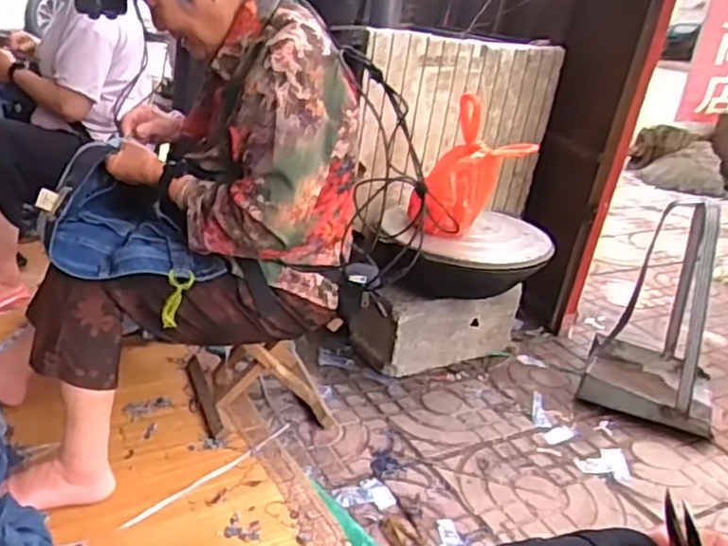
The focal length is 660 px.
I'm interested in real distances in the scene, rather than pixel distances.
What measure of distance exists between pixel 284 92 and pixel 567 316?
46.48 inches

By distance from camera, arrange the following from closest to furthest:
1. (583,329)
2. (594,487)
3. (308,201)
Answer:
(308,201) < (594,487) < (583,329)

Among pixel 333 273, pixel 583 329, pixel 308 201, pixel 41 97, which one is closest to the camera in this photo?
pixel 308 201

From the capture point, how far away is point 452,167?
1376 mm

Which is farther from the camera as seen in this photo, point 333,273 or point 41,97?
point 41,97

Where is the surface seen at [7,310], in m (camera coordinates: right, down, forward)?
(-0.906, 0.095, 1.626)

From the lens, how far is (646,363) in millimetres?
1719

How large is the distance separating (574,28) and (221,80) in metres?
1.036

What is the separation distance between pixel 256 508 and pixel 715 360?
1361 mm

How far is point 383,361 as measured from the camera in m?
1.555

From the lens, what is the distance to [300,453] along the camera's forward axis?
1287 millimetres

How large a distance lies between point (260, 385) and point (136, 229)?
0.550 metres

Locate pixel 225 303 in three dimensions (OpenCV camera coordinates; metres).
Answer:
(-0.234, 0.052, 1.102)

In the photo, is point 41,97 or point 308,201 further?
point 41,97

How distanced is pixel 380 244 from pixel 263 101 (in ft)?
1.669

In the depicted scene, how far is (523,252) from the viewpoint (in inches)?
56.50

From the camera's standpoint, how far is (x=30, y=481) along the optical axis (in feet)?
3.465

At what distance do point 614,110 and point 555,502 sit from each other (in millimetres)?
894

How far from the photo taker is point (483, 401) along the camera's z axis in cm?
151.6

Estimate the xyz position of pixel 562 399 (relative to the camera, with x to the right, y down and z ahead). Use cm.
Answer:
(45.6, 29.2, 156.5)

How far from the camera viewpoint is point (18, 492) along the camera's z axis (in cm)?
103.5

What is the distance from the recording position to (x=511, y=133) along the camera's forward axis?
5.716 feet

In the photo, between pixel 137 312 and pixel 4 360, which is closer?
pixel 137 312
